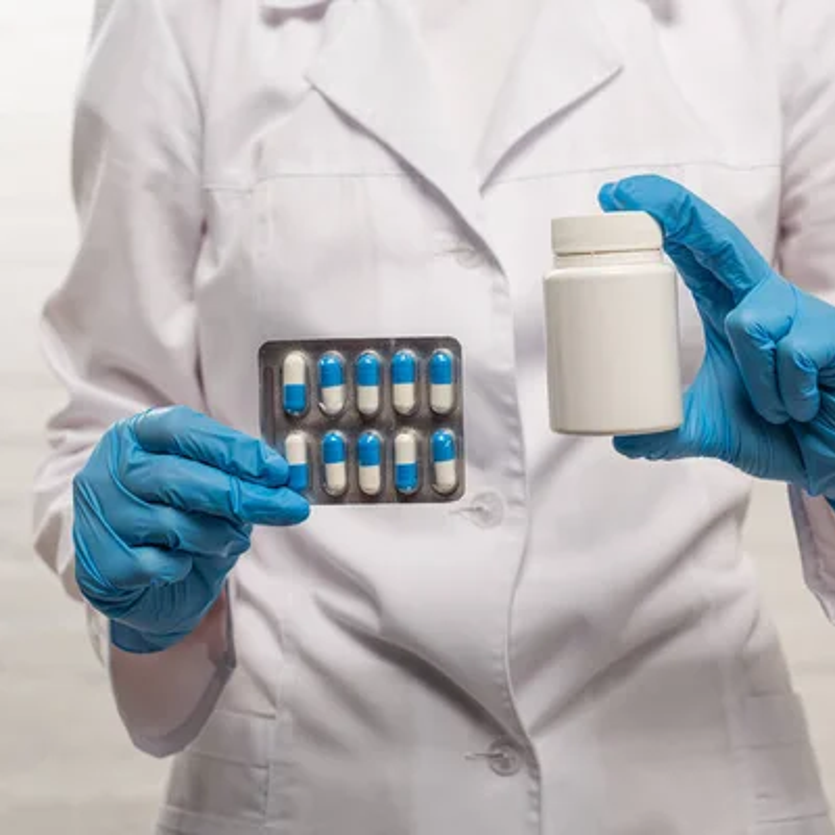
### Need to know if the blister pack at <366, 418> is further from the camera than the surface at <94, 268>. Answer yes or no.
no

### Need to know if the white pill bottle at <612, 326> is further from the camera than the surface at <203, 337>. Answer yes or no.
no

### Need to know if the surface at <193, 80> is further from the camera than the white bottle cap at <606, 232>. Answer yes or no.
yes

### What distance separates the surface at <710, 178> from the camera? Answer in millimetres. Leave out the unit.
1053

